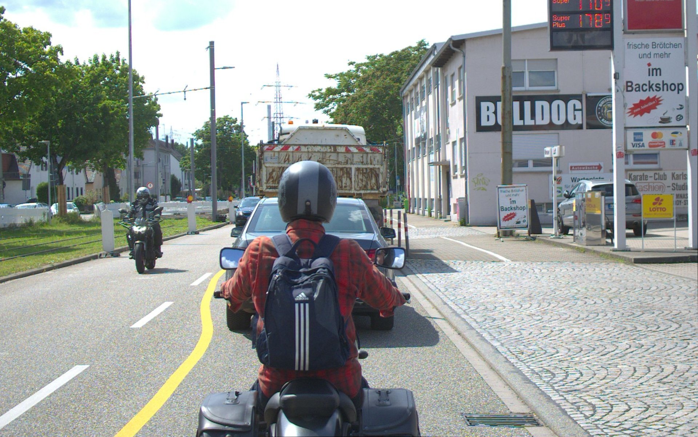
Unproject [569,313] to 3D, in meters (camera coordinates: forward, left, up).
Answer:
(14.92, -2.66, -1.18)

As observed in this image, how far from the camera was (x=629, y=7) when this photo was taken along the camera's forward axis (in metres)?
25.4

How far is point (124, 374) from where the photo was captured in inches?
418

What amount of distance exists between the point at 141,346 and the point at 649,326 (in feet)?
17.5

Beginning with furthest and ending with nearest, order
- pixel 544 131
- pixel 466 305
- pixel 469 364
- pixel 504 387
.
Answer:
pixel 544 131
pixel 466 305
pixel 469 364
pixel 504 387

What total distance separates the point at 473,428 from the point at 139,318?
7533 millimetres

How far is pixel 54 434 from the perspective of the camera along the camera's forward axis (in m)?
7.94

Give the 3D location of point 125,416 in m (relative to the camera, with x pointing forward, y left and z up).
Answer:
(8.64, 1.54, -1.39)

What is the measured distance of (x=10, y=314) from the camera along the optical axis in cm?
1619

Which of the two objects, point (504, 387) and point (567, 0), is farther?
point (567, 0)

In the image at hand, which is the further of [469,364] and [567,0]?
[567,0]

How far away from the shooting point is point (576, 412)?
861 cm

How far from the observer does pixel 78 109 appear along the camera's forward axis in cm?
7363

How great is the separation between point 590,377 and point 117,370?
4.06 m

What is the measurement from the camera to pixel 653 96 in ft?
83.9

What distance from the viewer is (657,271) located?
21.2m

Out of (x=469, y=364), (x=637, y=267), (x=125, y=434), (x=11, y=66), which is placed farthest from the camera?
(x=11, y=66)

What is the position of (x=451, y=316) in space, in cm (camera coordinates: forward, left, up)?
(1556, -131, -127)

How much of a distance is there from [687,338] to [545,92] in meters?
38.0

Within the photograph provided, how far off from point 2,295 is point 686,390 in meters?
12.9

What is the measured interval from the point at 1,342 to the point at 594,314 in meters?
6.76

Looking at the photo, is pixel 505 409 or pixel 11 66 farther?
pixel 11 66

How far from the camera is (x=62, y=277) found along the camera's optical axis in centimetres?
2318
